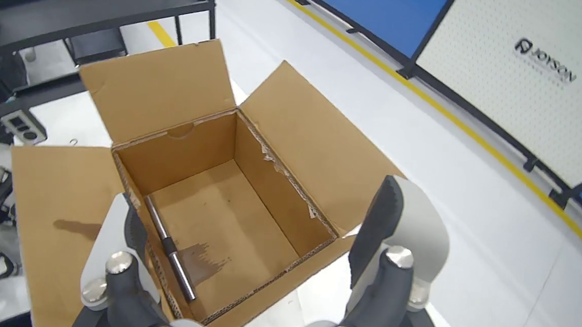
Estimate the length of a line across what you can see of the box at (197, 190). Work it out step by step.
Physical size: about 45.8 cm
Opposite edges: (18, 221), (387, 159)
Size in pixels = sqrt((387 - 18)^2 + (221 - 159)^2) = 374 px
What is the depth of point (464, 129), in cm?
181.3
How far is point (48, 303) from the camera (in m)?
0.21
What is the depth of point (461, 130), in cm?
180.1
